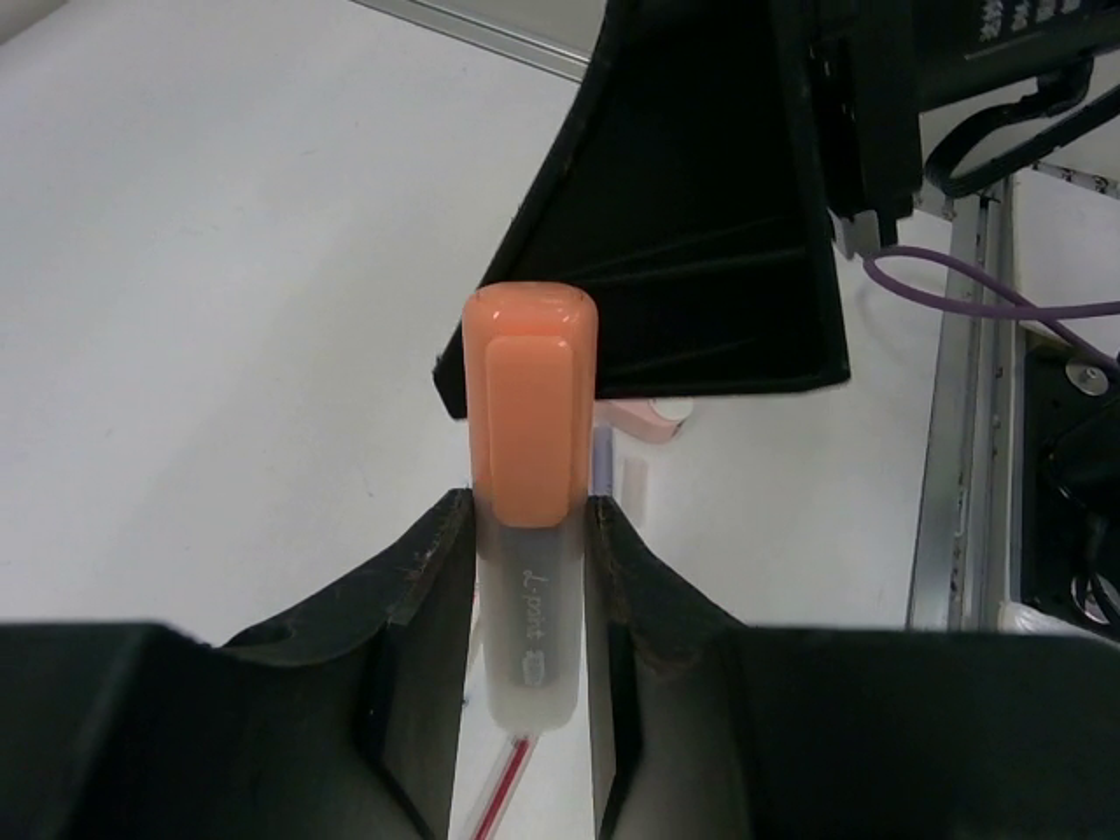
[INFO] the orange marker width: 2.1 cm
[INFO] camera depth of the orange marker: 11.8 cm
